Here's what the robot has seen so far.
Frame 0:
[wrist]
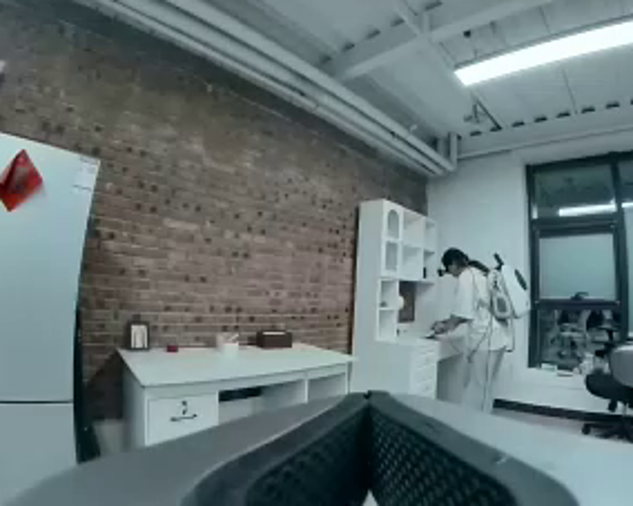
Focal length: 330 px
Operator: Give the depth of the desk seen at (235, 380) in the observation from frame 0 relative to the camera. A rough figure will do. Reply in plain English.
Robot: The desk seen at (235, 380) in the observation from frame 0 appears at a camera distance of 1.5 meters.
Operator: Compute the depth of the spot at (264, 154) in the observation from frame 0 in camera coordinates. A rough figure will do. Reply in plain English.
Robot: The distance from the camera to the spot at (264, 154) in the observation from frame 0 comes out to 2.3 meters.
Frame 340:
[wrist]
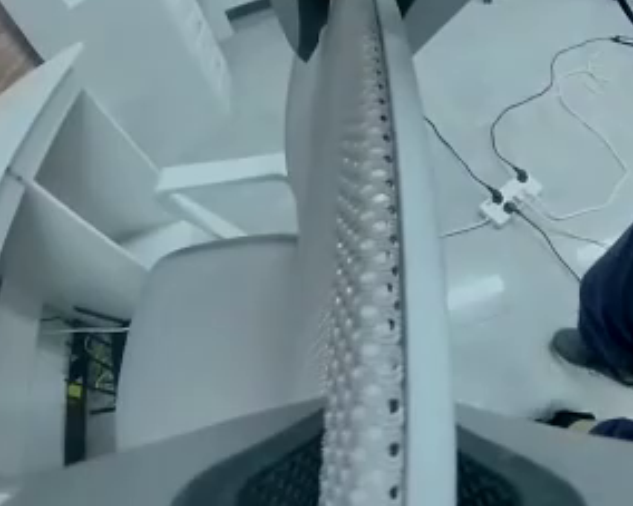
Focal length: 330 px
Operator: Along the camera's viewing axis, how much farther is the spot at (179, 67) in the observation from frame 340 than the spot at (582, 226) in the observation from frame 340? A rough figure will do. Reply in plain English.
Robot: The difference in camera distance, the spot at (179, 67) in the observation from frame 340 minus the spot at (582, 226) in the observation from frame 340, is 0.4 meters.
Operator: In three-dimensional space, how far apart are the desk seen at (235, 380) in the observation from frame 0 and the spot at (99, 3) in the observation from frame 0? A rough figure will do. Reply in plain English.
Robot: From the desk seen at (235, 380) in the observation from frame 0 to the spot at (99, 3) in the observation from frame 0 it is 2.1 meters.
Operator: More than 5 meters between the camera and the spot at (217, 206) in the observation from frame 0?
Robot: no
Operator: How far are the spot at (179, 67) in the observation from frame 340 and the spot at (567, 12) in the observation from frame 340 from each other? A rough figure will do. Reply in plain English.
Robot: Taking depth into account, the spot at (179, 67) in the observation from frame 340 and the spot at (567, 12) in the observation from frame 340 are 2.1 meters apart.
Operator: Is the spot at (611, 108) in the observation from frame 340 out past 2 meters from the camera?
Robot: no
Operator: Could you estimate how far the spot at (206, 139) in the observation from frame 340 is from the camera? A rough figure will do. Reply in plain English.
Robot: In camera coordinates, the spot at (206, 139) in the observation from frame 340 has a depth of 1.5 meters.
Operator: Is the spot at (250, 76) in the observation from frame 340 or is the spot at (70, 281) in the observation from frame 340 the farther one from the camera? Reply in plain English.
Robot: Comparing the spot at (250, 76) in the observation from frame 340 with the spot at (70, 281) in the observation from frame 340, the object at greater depth is the spot at (250, 76) in the observation from frame 340.
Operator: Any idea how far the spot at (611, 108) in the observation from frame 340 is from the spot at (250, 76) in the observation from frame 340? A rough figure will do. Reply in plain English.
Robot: The straight-line distance between the spot at (611, 108) in the observation from frame 340 and the spot at (250, 76) in the observation from frame 340 is 1.7 meters.
